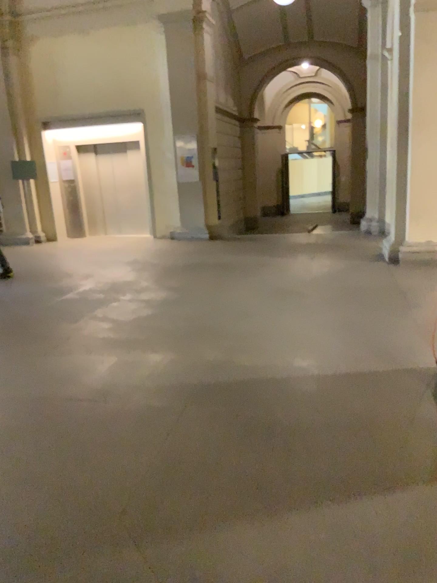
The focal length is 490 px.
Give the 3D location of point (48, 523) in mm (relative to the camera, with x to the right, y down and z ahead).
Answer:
(-723, 1016, 2074)

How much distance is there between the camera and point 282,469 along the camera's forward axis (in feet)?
7.72

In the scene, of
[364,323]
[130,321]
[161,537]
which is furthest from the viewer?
[130,321]

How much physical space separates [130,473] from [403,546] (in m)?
1.26

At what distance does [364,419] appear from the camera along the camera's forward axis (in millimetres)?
2758

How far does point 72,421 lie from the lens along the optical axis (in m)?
2.94

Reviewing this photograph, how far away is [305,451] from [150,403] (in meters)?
1.09

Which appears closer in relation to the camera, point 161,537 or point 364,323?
point 161,537

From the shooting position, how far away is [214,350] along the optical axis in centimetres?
393

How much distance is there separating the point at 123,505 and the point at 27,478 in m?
0.57

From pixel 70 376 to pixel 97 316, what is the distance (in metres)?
1.42

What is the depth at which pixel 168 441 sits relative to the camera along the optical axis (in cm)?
266

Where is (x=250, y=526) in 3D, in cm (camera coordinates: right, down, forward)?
(13, 99, 200)

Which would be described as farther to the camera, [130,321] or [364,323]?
[130,321]

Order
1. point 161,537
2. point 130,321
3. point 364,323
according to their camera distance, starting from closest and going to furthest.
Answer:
point 161,537
point 364,323
point 130,321

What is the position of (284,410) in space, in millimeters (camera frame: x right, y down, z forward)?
(402, 749, 2922)

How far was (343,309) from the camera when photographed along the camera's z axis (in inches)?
186

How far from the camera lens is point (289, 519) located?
202 centimetres

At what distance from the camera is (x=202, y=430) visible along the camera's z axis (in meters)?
2.75

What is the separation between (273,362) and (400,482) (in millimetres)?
1537

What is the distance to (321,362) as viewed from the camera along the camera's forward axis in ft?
11.8

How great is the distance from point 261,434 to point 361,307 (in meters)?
2.47
